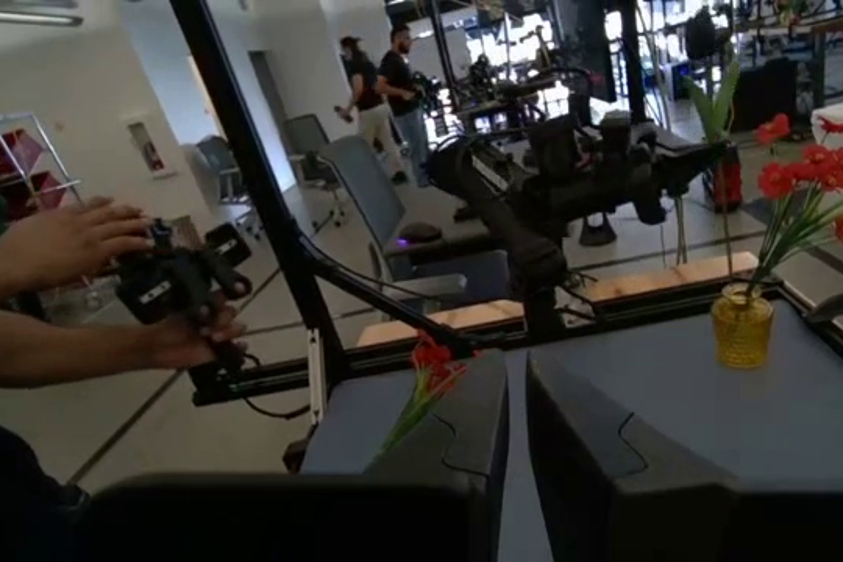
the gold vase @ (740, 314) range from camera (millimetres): 649
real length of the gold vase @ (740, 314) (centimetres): 11.0
